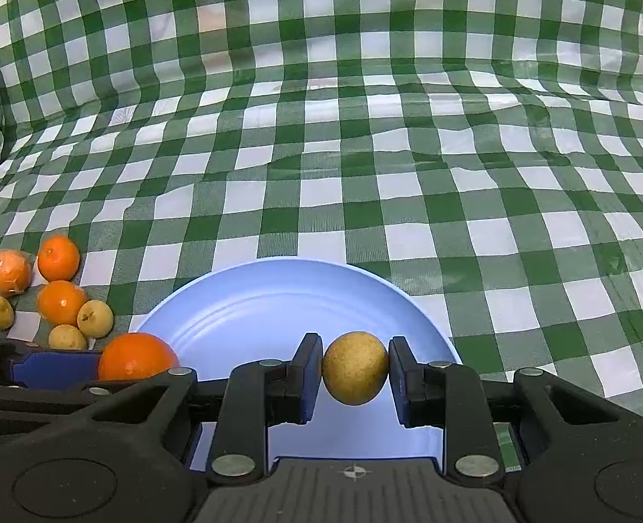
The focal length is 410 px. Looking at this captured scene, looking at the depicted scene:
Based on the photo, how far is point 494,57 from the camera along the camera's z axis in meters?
0.426

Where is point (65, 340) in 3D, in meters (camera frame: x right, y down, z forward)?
(-0.178, 0.056, 0.243)

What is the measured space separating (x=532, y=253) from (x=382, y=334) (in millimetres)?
130

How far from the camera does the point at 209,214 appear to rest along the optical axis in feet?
1.061

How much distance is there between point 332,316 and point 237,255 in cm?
8.8

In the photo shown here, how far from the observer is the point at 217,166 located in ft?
1.196

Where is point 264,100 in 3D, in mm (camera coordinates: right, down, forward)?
(-63, -170, 415)

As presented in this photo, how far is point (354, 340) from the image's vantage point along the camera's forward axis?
0.135m

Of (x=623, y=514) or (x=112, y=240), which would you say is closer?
(x=623, y=514)

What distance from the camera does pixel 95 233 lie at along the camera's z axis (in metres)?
0.321

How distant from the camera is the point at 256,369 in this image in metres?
0.096

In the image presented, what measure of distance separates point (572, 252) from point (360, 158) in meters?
0.190

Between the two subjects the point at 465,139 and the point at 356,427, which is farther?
the point at 465,139

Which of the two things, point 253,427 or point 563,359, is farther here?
point 563,359

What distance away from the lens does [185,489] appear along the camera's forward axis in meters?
0.052

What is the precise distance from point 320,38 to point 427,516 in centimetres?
47.5

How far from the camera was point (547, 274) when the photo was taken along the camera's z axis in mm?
261

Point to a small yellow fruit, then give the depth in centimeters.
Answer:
(356, 367), 12.9 centimeters
